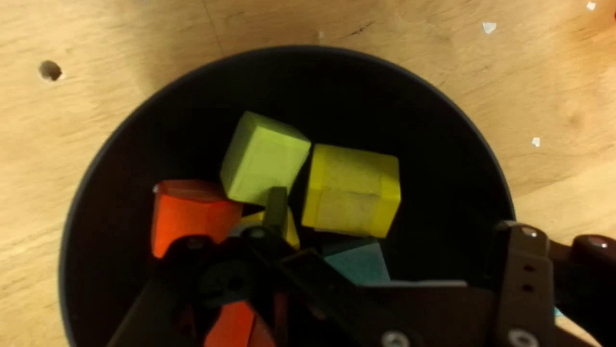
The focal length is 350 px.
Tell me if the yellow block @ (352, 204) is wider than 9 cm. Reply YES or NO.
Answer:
NO
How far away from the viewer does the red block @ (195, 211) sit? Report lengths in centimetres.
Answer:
Maybe 14.4 cm.
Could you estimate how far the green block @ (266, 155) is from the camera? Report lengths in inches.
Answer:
About 5.7 in from the camera.
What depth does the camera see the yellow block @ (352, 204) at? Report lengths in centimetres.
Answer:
15.3 cm, roughly.
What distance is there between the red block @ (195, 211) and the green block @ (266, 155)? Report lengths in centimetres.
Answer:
It's about 3.7 cm.
